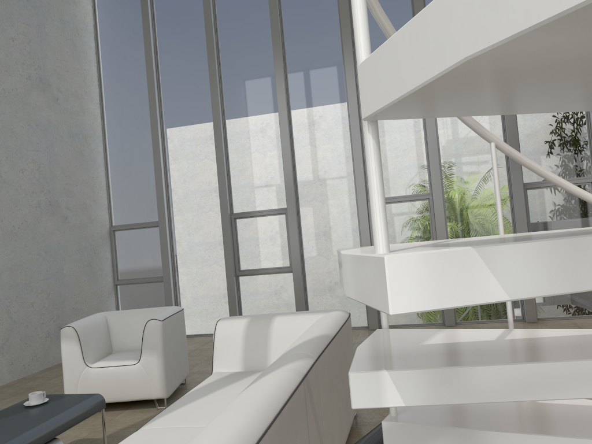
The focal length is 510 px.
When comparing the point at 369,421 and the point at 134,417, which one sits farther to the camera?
the point at 134,417

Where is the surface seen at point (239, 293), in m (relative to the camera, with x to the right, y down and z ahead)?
(-0.76, 0.96, 6.88)

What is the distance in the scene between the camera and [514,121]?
6017 mm

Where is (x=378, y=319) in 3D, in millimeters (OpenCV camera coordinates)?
(1033, 1222, 6429)

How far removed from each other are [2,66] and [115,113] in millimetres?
1841

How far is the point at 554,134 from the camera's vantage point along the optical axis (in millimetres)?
6024

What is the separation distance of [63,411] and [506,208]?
5.19 meters

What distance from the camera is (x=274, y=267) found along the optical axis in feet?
22.2

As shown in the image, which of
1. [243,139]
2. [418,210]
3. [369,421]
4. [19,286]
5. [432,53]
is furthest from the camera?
[243,139]

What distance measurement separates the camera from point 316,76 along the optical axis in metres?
6.67

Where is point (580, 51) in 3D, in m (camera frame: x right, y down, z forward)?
(0.20, -0.12, 0.37)

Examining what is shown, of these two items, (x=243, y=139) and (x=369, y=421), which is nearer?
(x=369, y=421)

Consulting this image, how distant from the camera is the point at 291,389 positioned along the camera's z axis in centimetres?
184

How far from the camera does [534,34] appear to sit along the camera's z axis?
327mm

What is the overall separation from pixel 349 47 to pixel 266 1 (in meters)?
1.35

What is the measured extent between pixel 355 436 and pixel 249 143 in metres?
4.56

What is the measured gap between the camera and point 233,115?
6.92 metres

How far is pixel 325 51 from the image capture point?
6650mm

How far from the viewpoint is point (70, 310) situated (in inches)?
248

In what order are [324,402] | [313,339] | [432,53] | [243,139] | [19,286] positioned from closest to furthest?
[432,53]
[324,402]
[313,339]
[19,286]
[243,139]

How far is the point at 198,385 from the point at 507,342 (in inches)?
100

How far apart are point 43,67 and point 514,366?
6.77 metres

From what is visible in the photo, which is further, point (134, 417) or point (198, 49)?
point (198, 49)
